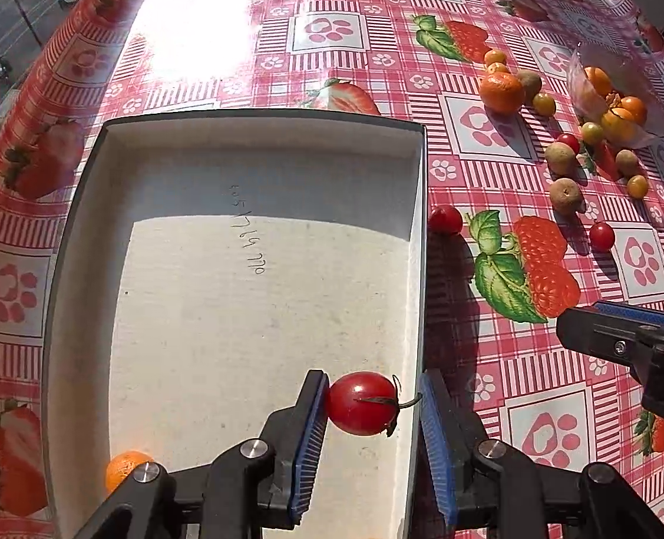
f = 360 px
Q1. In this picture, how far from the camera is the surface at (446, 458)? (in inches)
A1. 2.9in.

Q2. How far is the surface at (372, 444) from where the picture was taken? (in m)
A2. 0.180m.

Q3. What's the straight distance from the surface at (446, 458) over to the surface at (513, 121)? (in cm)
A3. 28.6cm.

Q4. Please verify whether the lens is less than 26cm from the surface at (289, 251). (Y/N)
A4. Y.

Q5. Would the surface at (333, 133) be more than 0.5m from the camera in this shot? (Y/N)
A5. N.

